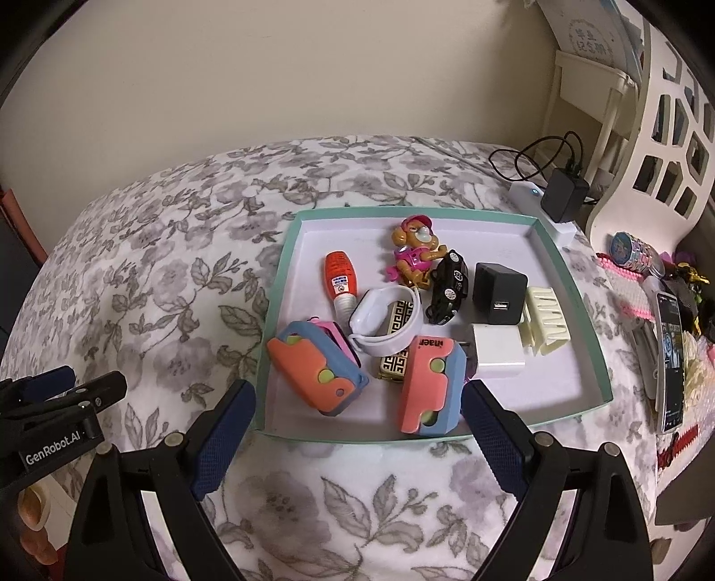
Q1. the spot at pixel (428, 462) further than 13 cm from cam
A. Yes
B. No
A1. A

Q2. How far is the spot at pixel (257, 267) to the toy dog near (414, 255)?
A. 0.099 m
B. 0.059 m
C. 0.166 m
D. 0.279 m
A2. C

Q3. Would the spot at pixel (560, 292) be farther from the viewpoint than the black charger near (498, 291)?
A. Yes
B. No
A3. A

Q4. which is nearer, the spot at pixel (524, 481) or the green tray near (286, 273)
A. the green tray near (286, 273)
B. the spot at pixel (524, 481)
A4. B

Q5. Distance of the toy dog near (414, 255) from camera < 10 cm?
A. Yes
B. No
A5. B

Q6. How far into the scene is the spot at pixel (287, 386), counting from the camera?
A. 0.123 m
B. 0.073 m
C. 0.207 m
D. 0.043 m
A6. C

